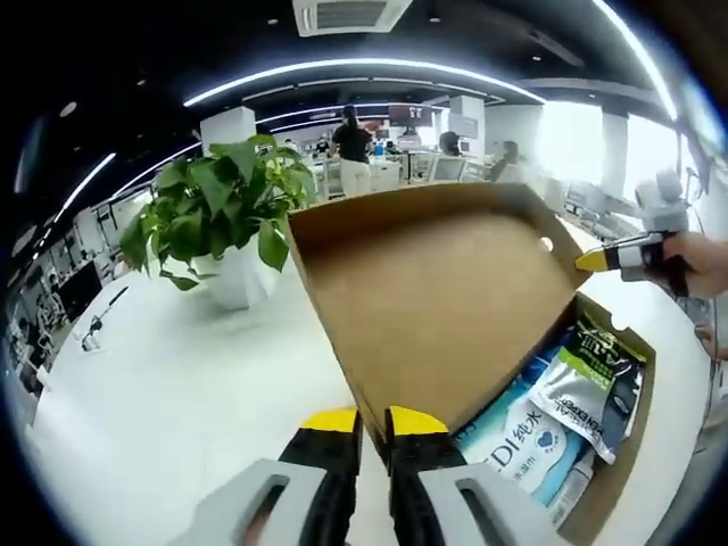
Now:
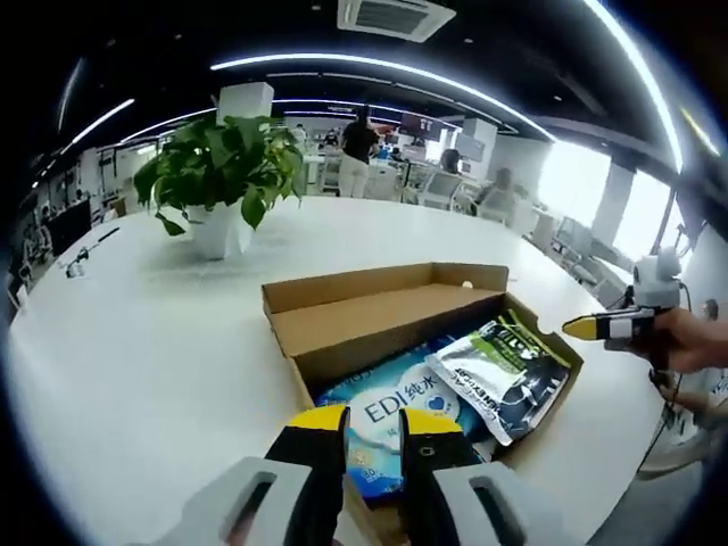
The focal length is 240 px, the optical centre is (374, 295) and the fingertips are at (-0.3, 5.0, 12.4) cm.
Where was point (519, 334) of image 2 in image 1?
[600, 339]
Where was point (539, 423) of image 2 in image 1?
[632, 430]
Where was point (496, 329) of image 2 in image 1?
[580, 339]
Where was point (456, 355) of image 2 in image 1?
[554, 381]
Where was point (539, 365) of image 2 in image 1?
[623, 368]
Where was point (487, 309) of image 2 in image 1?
[568, 319]
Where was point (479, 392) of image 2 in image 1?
[581, 416]
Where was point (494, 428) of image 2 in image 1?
[601, 450]
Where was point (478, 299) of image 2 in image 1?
[561, 311]
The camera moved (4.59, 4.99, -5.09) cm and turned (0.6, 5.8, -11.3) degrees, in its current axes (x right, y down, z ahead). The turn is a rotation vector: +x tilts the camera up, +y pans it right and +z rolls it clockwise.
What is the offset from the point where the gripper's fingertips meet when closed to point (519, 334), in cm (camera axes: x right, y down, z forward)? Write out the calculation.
Match in image 1: (600, 339)
Lens distortion: too large to triangulate
Estimated depth ~ 25.7 cm
Right of the camera ~ 17.9 cm
Down from the camera ~ 4.9 cm
Offset = (right, down, depth) - fingertips = (17.9, 4.9, 25.7) - (-0.3, 5.0, 12.4) = (18.2, -0.1, 13.3) cm
Between the fingers? no
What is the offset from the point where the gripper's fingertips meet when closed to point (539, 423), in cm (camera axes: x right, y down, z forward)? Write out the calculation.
Match in image 1: (632, 430)
Lens distortion: too large to triangulate
Estimated depth ~ 16.6 cm
Right of the camera ~ 15.9 cm
Down from the camera ~ 12.3 cm
Offset = (right, down, depth) - fingertips = (15.9, 12.3, 16.6) - (-0.3, 5.0, 12.4) = (16.2, 7.3, 4.2) cm
Between the fingers? no
